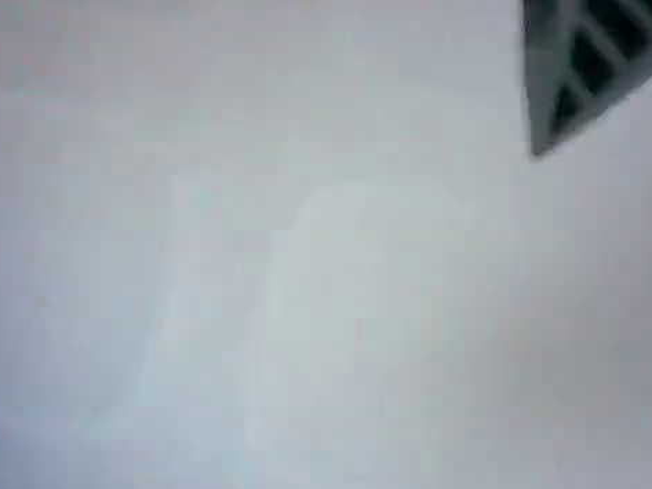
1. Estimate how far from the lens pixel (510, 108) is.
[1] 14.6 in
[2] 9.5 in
[2]
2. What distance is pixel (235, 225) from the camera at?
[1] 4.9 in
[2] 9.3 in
[2]
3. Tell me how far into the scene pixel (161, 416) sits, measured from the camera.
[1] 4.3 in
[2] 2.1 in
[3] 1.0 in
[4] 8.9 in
[4]
